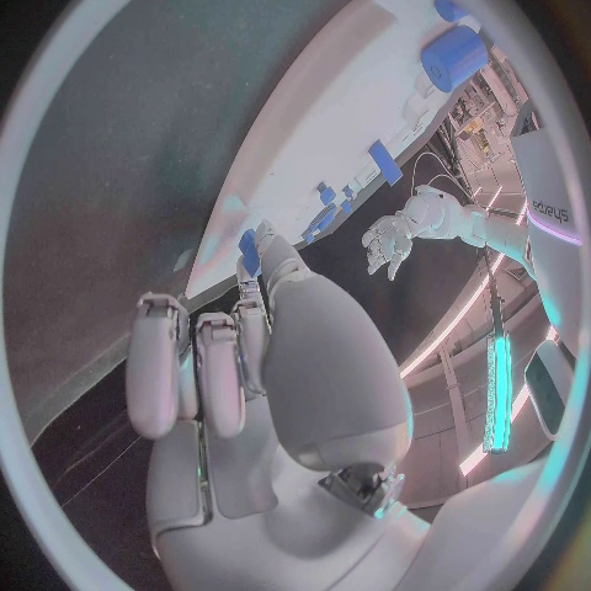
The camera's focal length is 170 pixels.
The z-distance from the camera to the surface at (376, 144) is 0.117 meters.
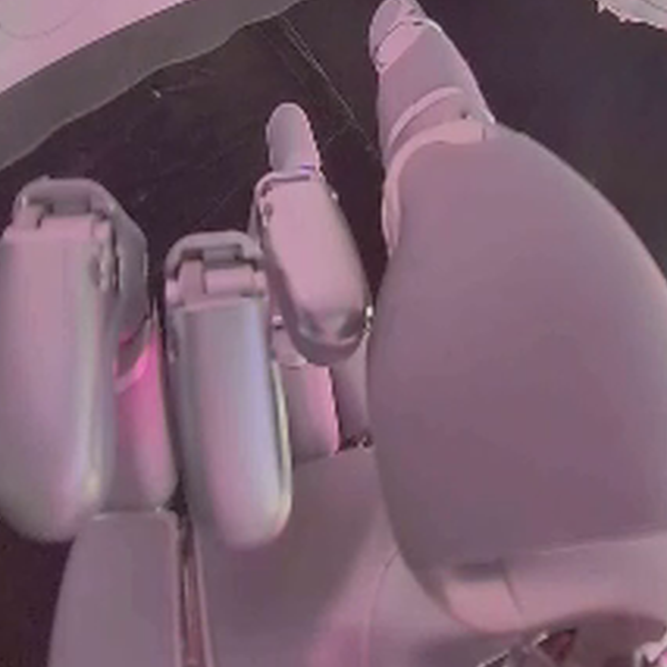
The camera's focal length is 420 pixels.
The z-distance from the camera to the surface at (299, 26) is 0.897 meters.
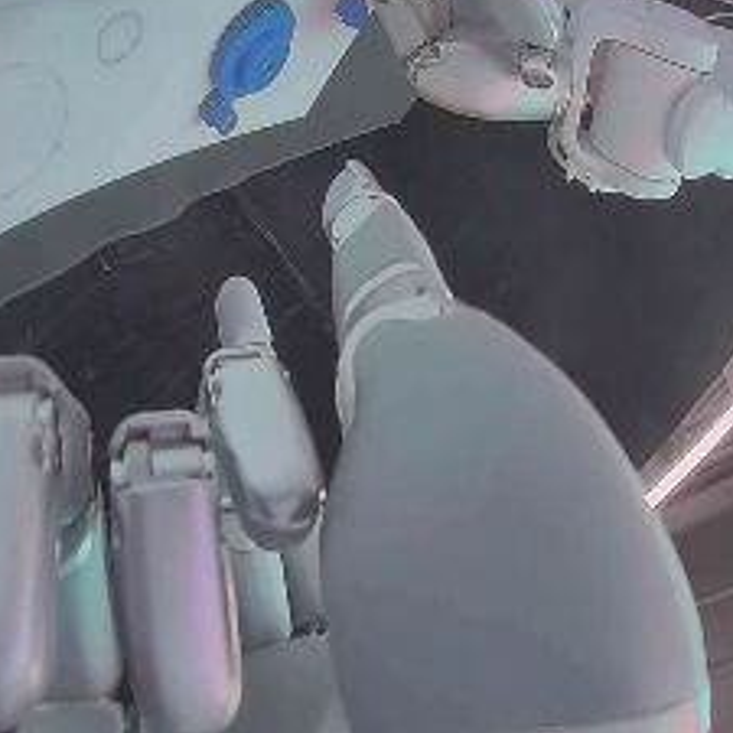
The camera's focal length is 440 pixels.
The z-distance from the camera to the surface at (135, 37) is 0.171 meters.
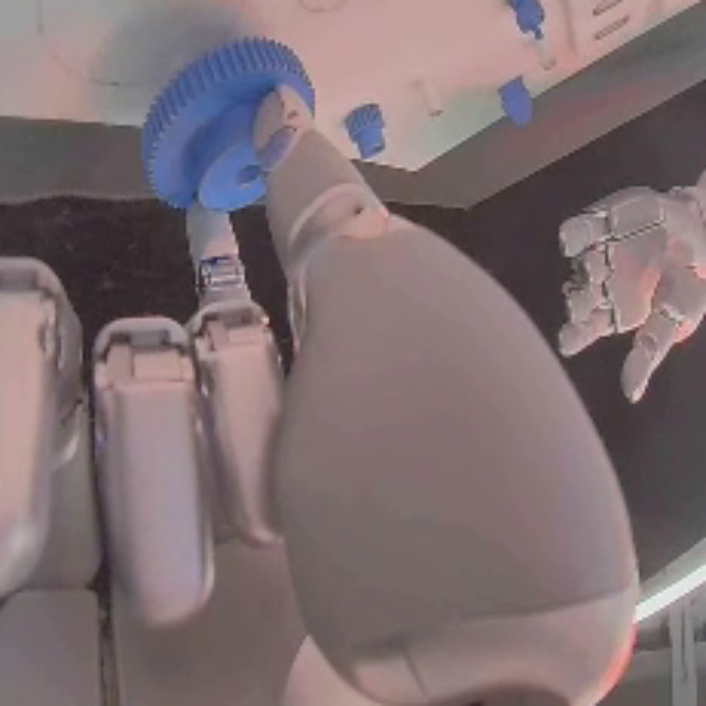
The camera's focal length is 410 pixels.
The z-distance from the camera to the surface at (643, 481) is 0.959 meters.
